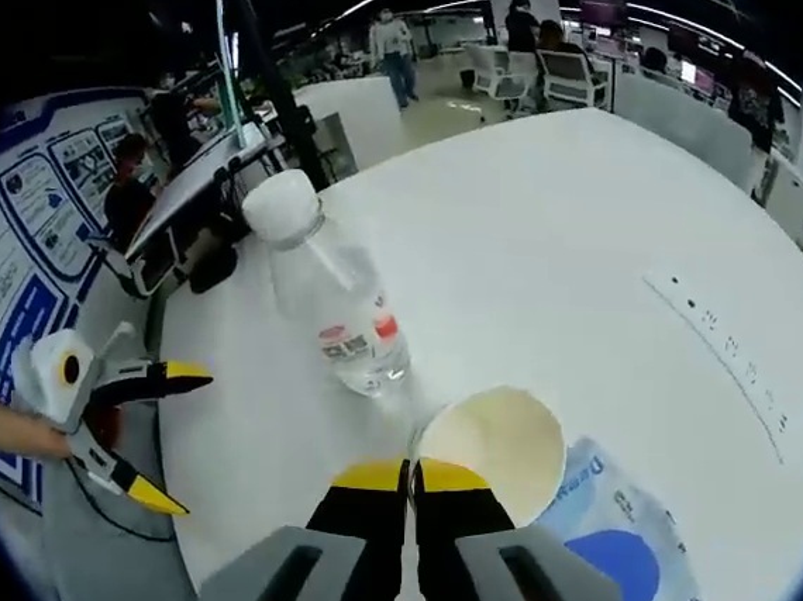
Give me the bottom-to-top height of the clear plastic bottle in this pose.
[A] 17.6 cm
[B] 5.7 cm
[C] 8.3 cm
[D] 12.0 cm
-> A
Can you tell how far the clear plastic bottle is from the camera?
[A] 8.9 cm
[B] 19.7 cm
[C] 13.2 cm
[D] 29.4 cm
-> C
